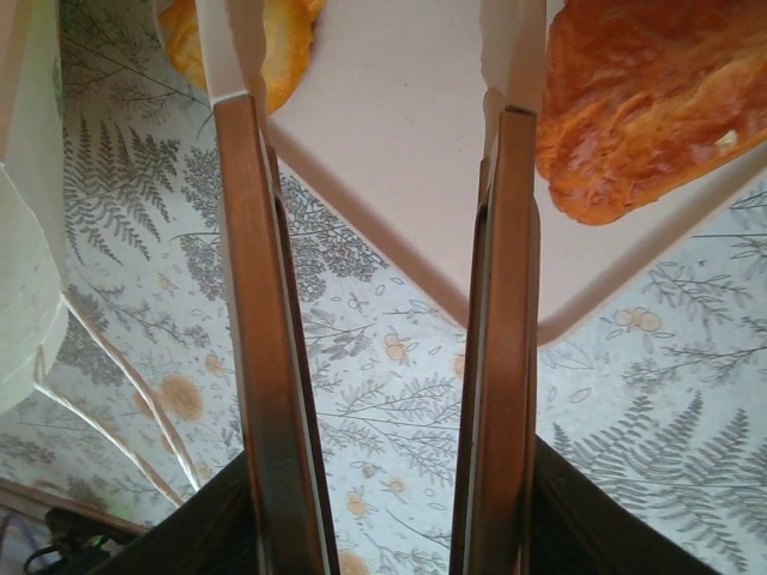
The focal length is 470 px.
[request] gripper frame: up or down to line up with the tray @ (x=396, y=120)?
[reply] up
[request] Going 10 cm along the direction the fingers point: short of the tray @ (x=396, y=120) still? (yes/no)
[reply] yes
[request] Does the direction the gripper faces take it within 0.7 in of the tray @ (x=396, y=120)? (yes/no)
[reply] no
